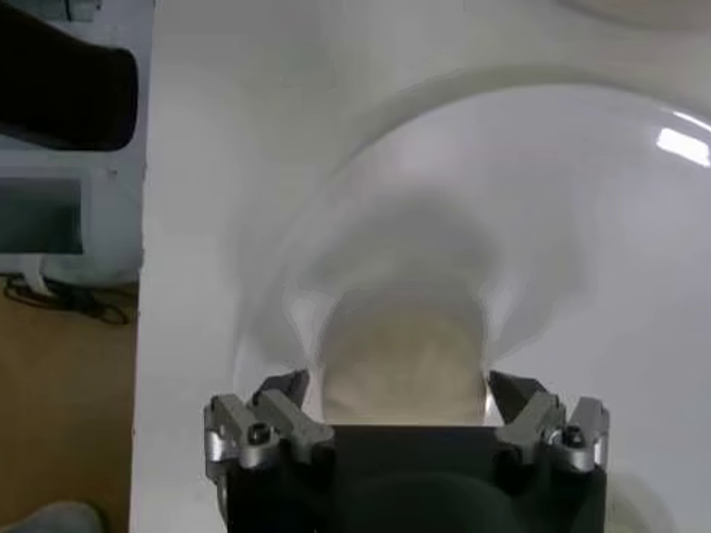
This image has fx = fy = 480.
- If I'm looking through this camera, how far away is the plate seen at (633, 261)? Report lengths in inches.
- I'd estimate 9.6 in.
- what is distance between the point at (603, 244) and the plate seen at (633, 261)
Report lengths in inches.
- 0.7 in
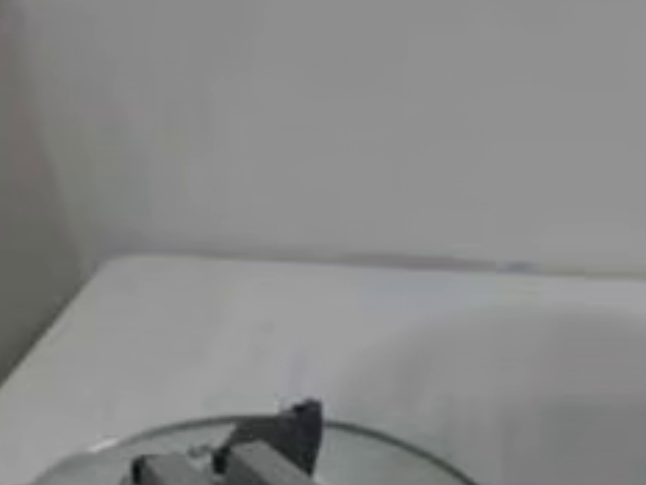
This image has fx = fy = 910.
- If I'm looking through this camera, how far away is the point at (345, 480)? Report lengths in inches.
- I'd estimate 20.0 in.
- what is distance between the point at (120, 353) and the point at (65, 173)
Report lengths in inches.
- 8.3 in
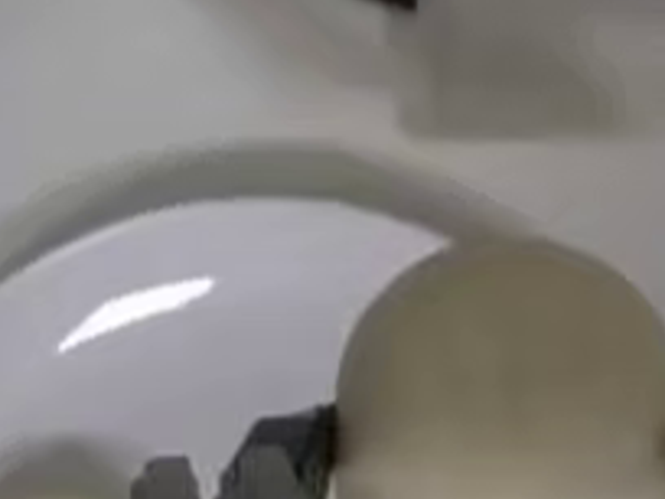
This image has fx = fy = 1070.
- If I'm looking through this camera, how far away is the point at (523, 187)? Report lengths in inches.
- I'd estimate 17.3 in.
- what is distance between the point at (343, 17) and the point at (523, 187)
Report lengths in inches.
- 4.0 in
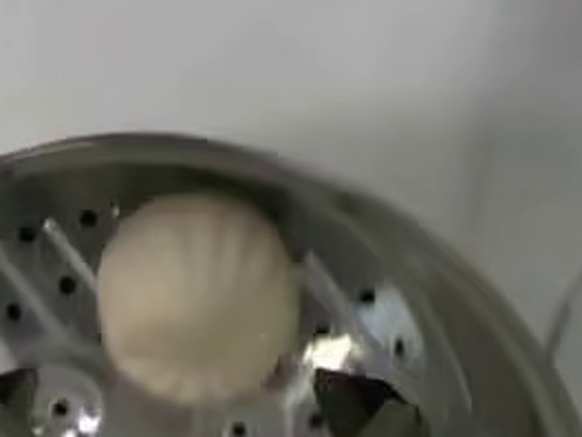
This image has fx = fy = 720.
- If I'm looking through this camera, how far away is the point at (40, 360)? Report lengths in inches.
- I'd estimate 10.6 in.
- what is distance between the point at (106, 215) and the point at (413, 325)
Report lengths in inches.
- 5.1 in
